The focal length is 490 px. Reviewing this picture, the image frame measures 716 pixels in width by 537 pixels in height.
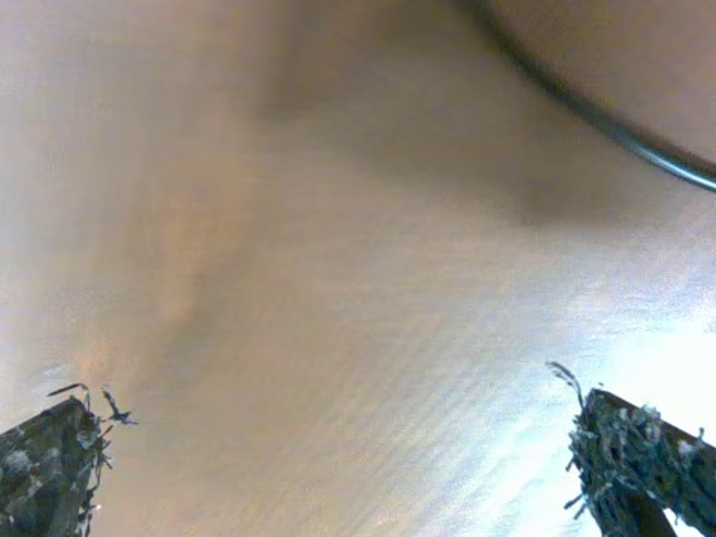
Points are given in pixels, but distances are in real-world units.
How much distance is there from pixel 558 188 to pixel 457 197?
0.03 meters

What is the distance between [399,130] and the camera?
155mm

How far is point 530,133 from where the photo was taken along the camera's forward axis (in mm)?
141

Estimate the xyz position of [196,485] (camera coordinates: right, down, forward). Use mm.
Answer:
(-80, 107, 234)

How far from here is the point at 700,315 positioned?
0.14 meters

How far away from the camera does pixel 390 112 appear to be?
0.15m

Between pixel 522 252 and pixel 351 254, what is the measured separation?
5.7 centimetres

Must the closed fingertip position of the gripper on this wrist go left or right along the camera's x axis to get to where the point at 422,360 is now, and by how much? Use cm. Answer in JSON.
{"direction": "right", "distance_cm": 2.9}

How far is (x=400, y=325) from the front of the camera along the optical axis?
6.72 inches

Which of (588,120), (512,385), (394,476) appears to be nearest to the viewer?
(588,120)

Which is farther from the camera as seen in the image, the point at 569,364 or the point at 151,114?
the point at 151,114

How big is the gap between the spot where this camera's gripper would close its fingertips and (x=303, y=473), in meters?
0.12

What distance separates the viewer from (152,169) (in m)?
0.20

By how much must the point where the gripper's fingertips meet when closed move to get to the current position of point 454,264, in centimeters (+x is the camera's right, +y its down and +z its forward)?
(3.7, -3.6, 6.4)

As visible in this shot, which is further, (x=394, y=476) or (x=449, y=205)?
(x=394, y=476)

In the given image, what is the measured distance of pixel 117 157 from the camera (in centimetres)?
20.3

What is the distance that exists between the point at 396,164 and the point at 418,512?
130 mm

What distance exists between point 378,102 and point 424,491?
14.1 cm

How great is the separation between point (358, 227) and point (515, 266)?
0.05m

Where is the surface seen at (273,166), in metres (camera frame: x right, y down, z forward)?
(-0.031, -0.037, 0.175)

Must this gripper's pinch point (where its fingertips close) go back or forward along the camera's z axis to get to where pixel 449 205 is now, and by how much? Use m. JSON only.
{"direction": "forward", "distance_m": 0.060}

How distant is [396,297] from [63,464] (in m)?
0.11

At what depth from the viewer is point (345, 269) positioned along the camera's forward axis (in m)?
0.17

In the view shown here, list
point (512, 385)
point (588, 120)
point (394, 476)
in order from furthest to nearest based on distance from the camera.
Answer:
point (394, 476) > point (512, 385) > point (588, 120)

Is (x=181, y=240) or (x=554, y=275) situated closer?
(x=554, y=275)

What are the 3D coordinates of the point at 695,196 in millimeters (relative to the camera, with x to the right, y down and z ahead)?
(87, -19, 130)

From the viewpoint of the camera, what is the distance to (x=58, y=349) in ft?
0.82
